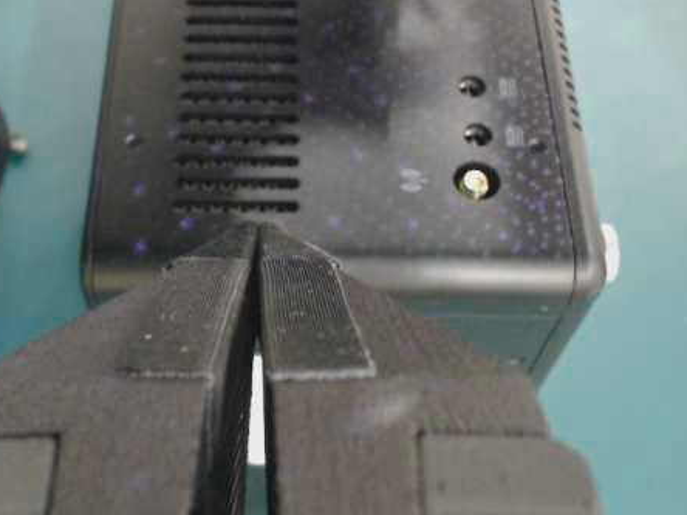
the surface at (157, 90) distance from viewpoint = 23.0 centimetres
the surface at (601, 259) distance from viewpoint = 22.2 centimetres
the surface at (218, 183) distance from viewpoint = 22.1 centimetres
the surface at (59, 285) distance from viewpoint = 41.0 centimetres
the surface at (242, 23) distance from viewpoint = 24.2 centimetres
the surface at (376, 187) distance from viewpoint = 22.3 centimetres
